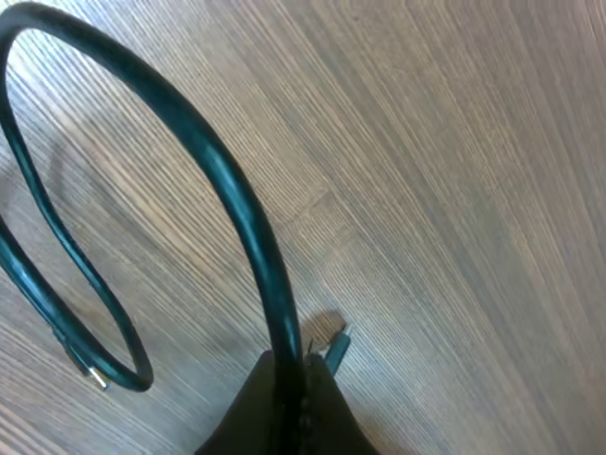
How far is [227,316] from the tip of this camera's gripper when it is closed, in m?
0.168

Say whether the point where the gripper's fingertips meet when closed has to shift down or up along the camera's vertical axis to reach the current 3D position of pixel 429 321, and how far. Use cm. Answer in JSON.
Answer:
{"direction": "down", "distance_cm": 3.9}

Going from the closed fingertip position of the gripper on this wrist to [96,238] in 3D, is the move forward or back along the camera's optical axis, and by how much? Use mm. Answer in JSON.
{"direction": "forward", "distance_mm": 123}

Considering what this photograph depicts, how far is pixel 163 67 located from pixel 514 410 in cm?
40.9

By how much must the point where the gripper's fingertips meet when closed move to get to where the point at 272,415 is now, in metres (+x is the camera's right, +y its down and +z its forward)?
(-0.002, -0.003, -0.028)

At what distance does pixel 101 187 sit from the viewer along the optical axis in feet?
0.702

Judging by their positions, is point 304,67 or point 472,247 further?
point 472,247

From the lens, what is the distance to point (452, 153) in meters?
0.297

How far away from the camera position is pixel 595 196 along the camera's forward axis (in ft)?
1.199

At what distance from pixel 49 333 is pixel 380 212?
21.3 centimetres

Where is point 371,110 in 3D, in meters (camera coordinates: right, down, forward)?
(0.044, -0.076, 0.266)

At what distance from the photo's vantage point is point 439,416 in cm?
34.7

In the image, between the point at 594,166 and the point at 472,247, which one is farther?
the point at 594,166

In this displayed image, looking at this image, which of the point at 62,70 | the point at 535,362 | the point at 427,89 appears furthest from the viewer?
the point at 535,362

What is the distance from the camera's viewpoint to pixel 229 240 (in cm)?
24.7

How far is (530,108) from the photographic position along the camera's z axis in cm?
31.7

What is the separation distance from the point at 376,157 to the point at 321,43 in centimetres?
8.0

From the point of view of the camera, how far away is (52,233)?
0.209 m

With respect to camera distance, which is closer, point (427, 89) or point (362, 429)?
point (427, 89)

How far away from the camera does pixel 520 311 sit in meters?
0.358

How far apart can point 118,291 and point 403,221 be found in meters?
0.191

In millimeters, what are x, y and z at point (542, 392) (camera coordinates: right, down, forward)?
(230, 158, 394)

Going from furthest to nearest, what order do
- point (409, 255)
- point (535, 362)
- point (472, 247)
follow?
point (535, 362), point (472, 247), point (409, 255)

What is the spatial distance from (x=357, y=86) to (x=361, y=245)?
4.11 inches

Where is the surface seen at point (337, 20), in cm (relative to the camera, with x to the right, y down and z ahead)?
(2.1, -12.4, 24.6)

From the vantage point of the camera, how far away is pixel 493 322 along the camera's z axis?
1.142 ft

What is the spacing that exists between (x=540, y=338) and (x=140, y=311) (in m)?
0.347
